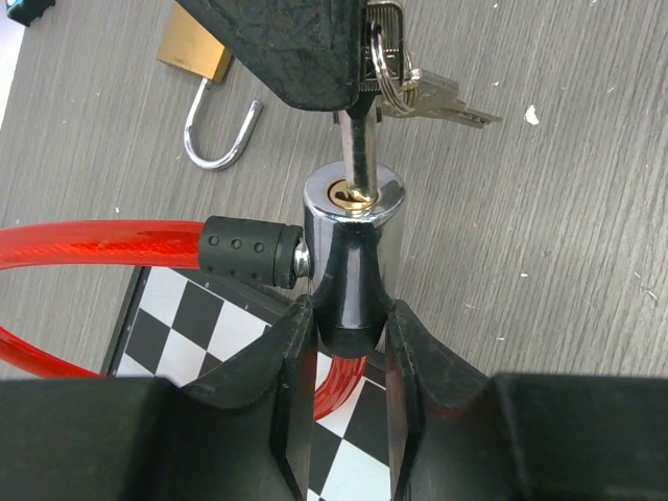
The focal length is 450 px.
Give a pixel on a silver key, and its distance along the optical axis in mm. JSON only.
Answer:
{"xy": [357, 157], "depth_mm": 94}

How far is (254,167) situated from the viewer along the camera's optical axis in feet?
1.033

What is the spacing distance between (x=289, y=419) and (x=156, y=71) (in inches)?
14.33

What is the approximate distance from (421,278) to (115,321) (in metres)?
0.256

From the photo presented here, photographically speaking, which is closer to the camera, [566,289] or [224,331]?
[566,289]

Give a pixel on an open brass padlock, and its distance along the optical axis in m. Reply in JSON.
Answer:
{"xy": [201, 78], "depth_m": 0.347}

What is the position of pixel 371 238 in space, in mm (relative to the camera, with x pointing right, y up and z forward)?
(8, 3, 101)

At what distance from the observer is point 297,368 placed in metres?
0.095

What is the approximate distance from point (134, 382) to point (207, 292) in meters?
0.271

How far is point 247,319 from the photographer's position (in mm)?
279

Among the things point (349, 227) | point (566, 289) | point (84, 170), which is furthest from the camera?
point (84, 170)

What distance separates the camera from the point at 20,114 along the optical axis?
0.463 m

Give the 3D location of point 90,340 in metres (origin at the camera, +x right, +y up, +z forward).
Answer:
(-0.201, -0.075, 0.381)

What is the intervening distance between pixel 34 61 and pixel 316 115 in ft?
1.133

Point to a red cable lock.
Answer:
[40, 245]

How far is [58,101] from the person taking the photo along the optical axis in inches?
17.06

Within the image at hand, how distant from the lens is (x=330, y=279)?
0.368 ft

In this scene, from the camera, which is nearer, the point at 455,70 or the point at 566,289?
the point at 566,289

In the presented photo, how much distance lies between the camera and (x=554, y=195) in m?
0.221

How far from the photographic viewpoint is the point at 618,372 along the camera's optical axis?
0.202 m
